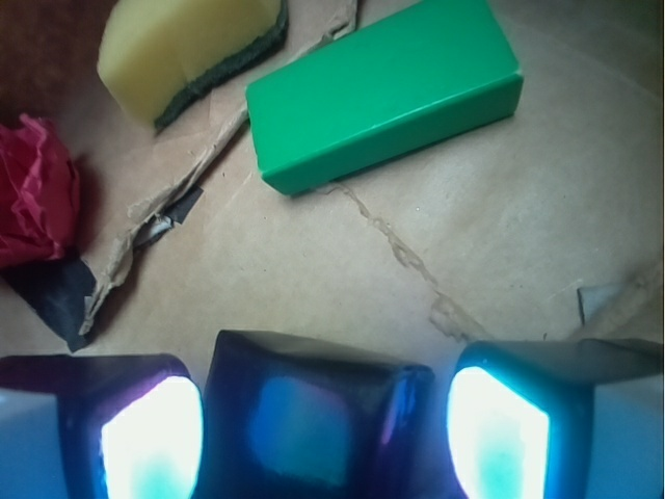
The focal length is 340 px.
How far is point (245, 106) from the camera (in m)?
0.104
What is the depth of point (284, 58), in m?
0.108
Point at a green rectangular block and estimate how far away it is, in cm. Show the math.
Position in the image: (430, 73)
Endpoints: (254, 136), (507, 42)
Span in the image = √((507 − 254)² + (136 − 42)²) = 270 px
Physical span ≈ 6.0 cm
Distance = focal length × physical span / span in the image = 340 × 6.0 / 270 = 7.6 cm
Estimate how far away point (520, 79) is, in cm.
6.5
